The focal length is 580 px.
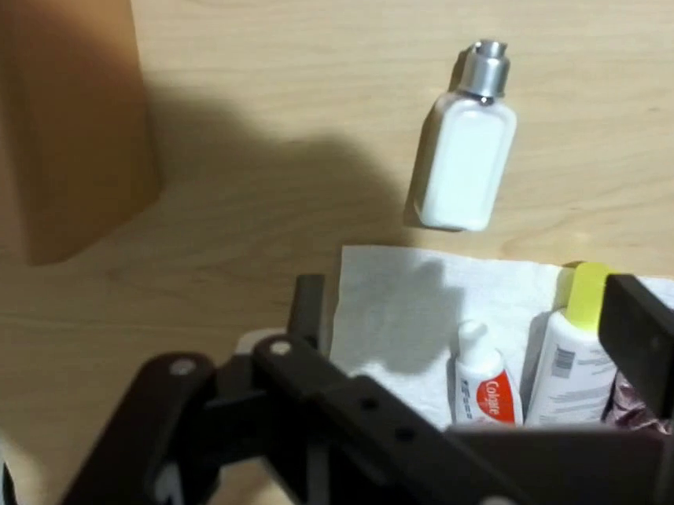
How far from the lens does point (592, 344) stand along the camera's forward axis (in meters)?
0.277

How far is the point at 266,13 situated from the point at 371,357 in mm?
176

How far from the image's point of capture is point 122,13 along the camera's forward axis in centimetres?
22.5

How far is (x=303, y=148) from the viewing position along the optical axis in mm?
256

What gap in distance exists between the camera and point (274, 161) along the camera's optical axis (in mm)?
258

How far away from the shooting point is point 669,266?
0.291 meters

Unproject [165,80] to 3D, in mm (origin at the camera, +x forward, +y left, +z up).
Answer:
(242, 71, 72)

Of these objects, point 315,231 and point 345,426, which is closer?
point 345,426

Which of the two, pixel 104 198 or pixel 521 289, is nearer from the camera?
pixel 104 198

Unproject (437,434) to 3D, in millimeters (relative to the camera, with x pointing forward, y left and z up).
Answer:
(87, -15, -27)

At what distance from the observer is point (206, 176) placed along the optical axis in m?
0.261

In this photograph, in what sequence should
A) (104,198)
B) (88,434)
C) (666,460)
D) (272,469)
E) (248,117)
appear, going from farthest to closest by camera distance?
1. (88,434)
2. (248,117)
3. (104,198)
4. (272,469)
5. (666,460)

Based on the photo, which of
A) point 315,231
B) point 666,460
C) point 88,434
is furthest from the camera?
point 88,434

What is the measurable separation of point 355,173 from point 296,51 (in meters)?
0.059

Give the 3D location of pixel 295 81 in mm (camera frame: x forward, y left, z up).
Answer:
(243, 17, 72)

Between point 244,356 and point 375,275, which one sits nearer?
point 244,356

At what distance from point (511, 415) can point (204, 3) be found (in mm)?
249

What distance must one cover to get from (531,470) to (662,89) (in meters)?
0.227

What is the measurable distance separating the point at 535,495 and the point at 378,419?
0.082 feet

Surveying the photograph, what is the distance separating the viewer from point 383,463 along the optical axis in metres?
0.081

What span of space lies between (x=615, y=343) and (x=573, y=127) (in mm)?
136

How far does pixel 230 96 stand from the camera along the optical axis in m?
0.245

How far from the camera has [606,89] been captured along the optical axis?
0.820ft
